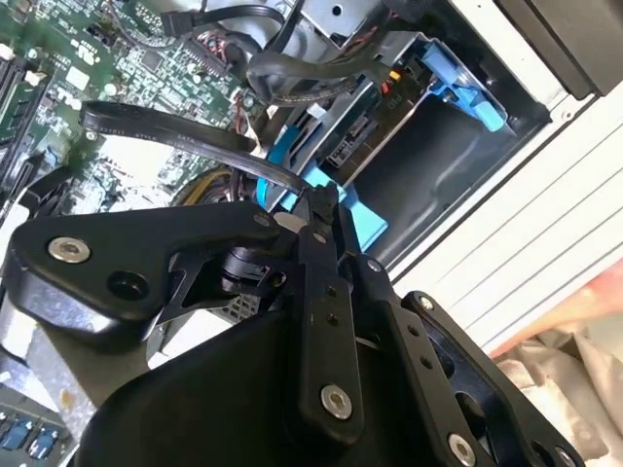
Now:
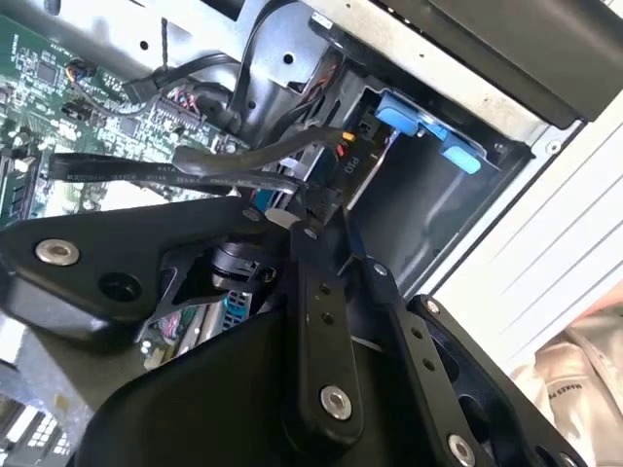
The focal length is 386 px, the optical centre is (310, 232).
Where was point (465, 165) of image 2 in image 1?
[489, 122]
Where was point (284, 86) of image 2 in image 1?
[327, 36]
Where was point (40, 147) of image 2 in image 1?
[54, 65]
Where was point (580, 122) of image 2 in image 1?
[593, 95]
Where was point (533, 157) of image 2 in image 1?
[550, 121]
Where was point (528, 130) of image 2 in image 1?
[550, 95]
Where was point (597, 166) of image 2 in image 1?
[570, 182]
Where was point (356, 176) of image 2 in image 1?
[393, 116]
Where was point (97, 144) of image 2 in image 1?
[115, 74]
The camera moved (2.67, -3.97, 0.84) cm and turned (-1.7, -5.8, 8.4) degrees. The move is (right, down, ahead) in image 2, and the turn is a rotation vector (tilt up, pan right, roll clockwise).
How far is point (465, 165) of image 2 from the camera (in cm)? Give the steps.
Same point in image 1: (489, 122)
Lens distortion: small
Corrected for the turn = (489, 122) rotated by (1.7, 5.8, -8.4) degrees = (521, 74)
Parallax in y = 74 - 165 = -91 px
Pixels from centre = 74 - 232 = -158 px
Depth = (focal length * move down - pixels from centre * move ahead) / parallax = (386 * (-3.97) - (-158) * 0.84) / (-91) = (-1532.42 - (-132.72)) / (-91) = -1399.7 / (-91) = 15.4 cm
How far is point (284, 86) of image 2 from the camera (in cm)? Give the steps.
Same point in image 1: (327, 36)
Lens distortion: small
Corrected for the turn = (327, 36) rotated by (1.7, 5.8, -8.4) degrees = (336, 17)
Parallax in y = 17 - 86 = -69 px
Pixels from centre = 17 - 232 = -215 px
Depth = (focal length * move down - pixels from centre * move ahead) / parallax = (386 * (-3.97) - (-215) * 0.84) / (-69) = (-1532.42 - (-180.6)) / (-69) = -1351.82 / (-69) = 19.6 cm
